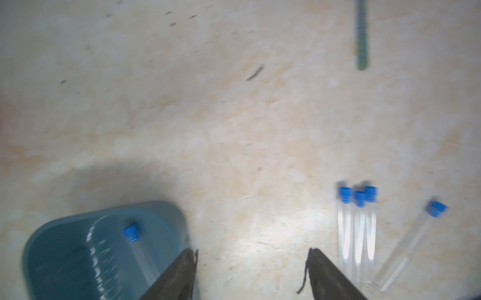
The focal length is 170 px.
### Which way is the small blue cap at (131, 231), left or right of the gripper jaws?
Left

### What is the fingertip distance to the test tube at (409, 243)?
31.5 centimeters

### Please report the distance between the lens and the small blue cap at (131, 231).
22.4 centimeters

